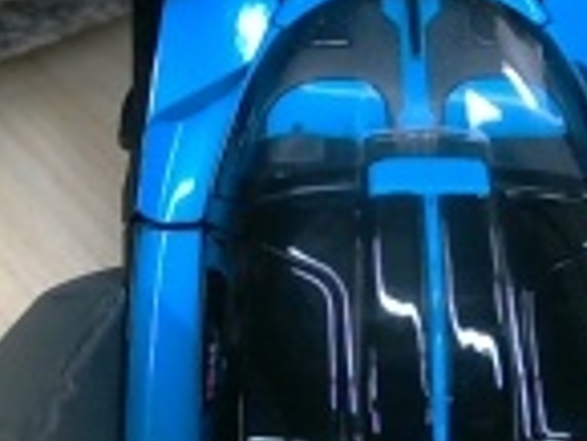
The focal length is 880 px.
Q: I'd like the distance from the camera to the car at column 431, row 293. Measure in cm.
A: approximately 7.6 cm
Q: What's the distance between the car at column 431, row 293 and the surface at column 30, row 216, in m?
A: approximately 0.088 m
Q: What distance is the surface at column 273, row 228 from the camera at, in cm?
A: approximately 8.1 cm
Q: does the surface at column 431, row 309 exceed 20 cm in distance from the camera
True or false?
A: false
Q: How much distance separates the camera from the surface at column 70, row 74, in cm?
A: approximately 15.4 cm
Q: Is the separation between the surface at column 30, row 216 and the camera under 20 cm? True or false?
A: true
